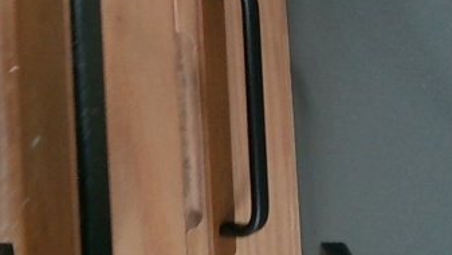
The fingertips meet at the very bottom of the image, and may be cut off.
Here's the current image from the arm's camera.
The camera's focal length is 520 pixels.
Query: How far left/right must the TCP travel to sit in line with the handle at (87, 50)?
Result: 3.1cm to the left
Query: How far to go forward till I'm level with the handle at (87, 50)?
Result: 5.0cm
